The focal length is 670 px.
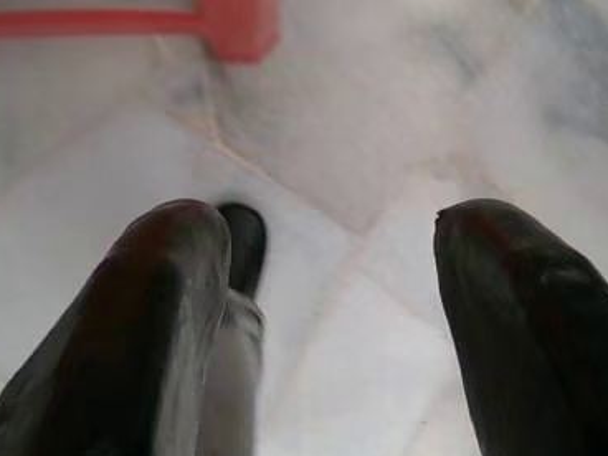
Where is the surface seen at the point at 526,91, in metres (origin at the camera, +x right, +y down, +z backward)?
(0.233, -0.143, -0.690)

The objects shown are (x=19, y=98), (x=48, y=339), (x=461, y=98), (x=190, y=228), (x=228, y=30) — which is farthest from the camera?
(x=461, y=98)

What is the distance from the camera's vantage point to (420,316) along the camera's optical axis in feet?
2.278

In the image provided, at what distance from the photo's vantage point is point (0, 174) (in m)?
0.611

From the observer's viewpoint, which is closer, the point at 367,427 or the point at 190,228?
the point at 190,228

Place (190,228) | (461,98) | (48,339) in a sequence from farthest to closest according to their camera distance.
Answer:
1. (461,98)
2. (190,228)
3. (48,339)

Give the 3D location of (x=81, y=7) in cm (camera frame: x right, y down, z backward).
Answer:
(-20.8, -20.6, -60.3)

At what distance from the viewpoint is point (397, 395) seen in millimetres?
699

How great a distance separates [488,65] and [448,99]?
0.186ft

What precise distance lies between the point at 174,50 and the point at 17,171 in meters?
0.185

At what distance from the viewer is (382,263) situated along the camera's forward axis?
68.2 cm

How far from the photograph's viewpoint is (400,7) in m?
0.658

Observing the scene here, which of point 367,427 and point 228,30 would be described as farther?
point 367,427

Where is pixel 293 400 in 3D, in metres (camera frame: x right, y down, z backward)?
(-0.011, 0.172, -0.682)

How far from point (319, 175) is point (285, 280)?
0.358ft

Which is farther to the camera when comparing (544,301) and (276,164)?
(276,164)

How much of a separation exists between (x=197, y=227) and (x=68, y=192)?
1.865 ft

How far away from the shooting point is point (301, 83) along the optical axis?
0.649m

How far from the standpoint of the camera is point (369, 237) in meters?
0.677

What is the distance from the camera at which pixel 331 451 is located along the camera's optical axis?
27.33 inches

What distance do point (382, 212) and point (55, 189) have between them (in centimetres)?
31.9

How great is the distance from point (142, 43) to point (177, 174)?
0.421ft

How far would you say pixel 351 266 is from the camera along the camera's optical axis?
2.222 ft
